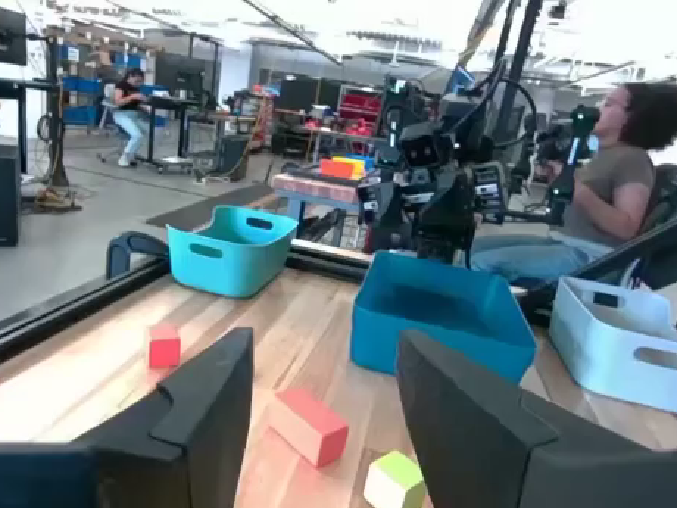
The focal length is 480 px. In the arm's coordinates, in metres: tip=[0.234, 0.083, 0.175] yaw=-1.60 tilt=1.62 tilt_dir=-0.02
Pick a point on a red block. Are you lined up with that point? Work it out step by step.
Red block: at (308, 424)
Going straight down, the gripper lands: below the picture
Error right in the picture ~ 0.024 m
Error up in the picture ~ 0.202 m
Picture right, in the arm's axes = (cos(yaw), sin(yaw)) = (cos(-1.60), sin(-1.60)) = (-0.029, -1.000)
Picture up, in the arm's axes = (-sin(yaw), cos(yaw)) = (1.000, -0.029)
Move = error right * picture right + error up * picture up = 0.024 * (-0.029, -1.000) + 0.202 * (1.000, -0.029) = (0.201, -0.030) m
New position = tip + move = (0.234, 0.083) + (0.201, -0.030) = (0.435, 0.053) m
Distance to move = sqrt(0.201**2 + (-0.030)**2) = 0.203 m
Lined up (within 0.02 m)? 0.203 >= 0.02, so no
